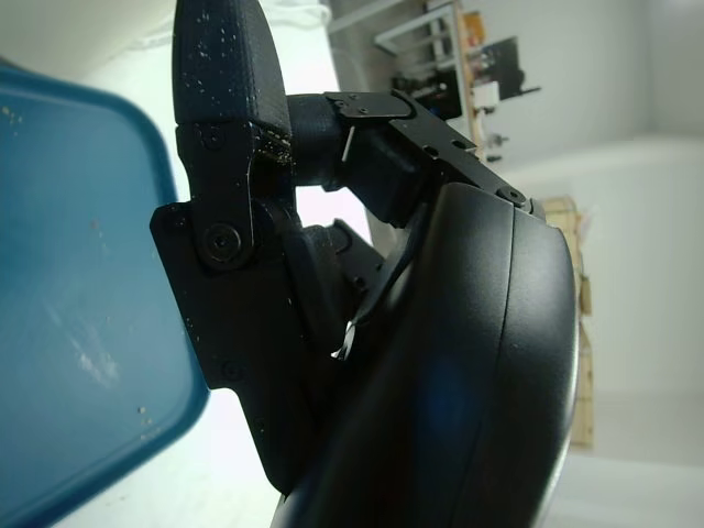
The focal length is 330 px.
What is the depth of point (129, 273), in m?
0.224
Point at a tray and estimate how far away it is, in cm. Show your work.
Position in the image: (76, 308)
Edges: (103, 92), (103, 488)
Size in pixels = 488 - 92 = 396 px
True size ~ 25.1 cm
Depth = focal length * true size / size in pixels = 330 * 25.1 / 396 = 20.9 cm
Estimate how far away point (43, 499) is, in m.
0.175
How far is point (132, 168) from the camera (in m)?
0.230
